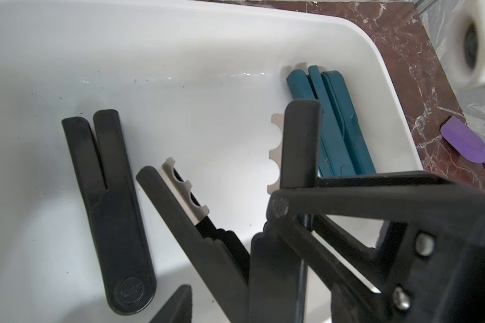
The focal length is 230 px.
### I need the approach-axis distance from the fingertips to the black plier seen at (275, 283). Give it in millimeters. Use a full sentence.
Moving straight along its axis, the tool tip reaches the level of the black plier seen at (275, 283) after 11 millimeters.

